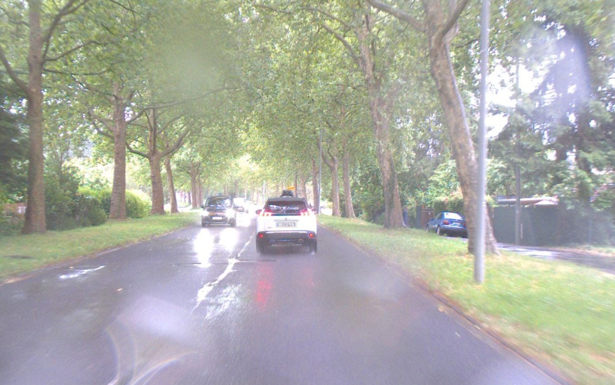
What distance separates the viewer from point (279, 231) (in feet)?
67.3

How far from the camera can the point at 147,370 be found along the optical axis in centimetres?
673

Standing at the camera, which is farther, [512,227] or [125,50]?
[512,227]

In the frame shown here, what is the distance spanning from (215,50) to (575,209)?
21855 mm

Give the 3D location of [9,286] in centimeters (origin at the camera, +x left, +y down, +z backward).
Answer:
(514, 155, -1295)

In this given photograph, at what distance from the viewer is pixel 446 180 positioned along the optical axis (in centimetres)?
6058

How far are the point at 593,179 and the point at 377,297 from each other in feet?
58.5

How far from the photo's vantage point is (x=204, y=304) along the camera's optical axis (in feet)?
35.5

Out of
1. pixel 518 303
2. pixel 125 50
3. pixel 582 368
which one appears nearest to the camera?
pixel 582 368

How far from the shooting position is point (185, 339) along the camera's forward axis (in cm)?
827

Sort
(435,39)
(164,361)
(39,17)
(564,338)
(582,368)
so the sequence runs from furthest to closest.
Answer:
(39,17), (435,39), (564,338), (164,361), (582,368)

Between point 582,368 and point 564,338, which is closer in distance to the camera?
point 582,368

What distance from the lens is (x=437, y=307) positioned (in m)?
10.6

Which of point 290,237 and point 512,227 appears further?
point 512,227

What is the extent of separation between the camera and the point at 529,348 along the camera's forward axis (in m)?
7.52

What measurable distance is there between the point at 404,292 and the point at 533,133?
61.3ft

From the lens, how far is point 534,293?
10.8m

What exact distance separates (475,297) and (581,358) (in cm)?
385

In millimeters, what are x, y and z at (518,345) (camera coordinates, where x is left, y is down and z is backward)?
(-2210, 1519, -7735)

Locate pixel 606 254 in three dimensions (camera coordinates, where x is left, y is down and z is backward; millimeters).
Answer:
(-10173, 1998, -25186)

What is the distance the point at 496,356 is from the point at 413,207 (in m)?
53.9

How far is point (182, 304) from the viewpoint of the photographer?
10850mm

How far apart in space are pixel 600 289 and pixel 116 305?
26.2 feet
